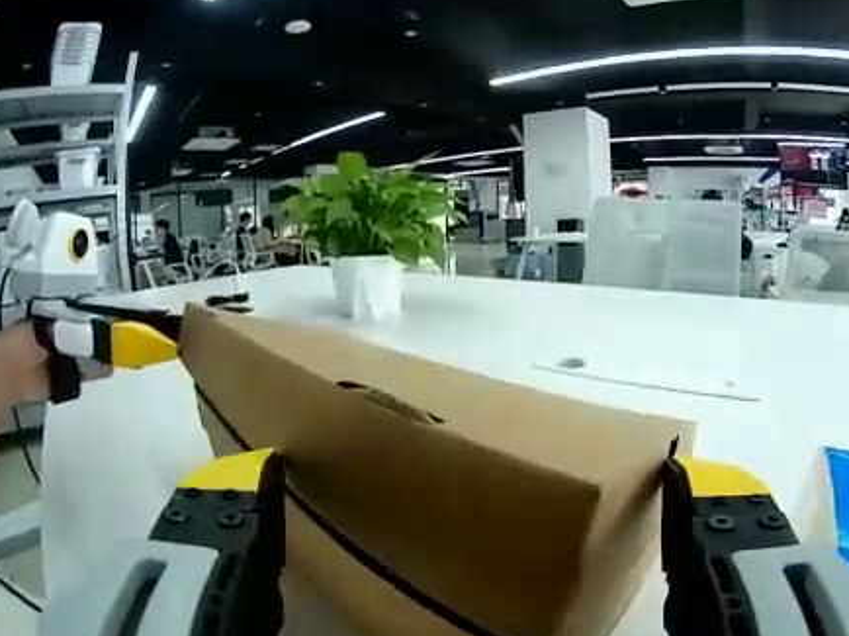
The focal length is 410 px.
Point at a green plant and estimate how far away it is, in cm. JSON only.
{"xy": [355, 210], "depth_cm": 74.2}
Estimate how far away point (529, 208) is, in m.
5.86
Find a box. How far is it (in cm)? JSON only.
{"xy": [476, 517], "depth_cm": 7.7}
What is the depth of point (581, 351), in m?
0.58
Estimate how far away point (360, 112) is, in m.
5.01
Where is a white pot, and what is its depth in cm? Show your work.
Position in the image: (368, 278)
Edges: (335, 288), (402, 288)
Apparent span = 402 - 335 = 67 px
Real span ≈ 13.8 cm
Distance from the camera = focal length * real span / apparent span = 410 * 13.8 / 67 = 84.4 cm
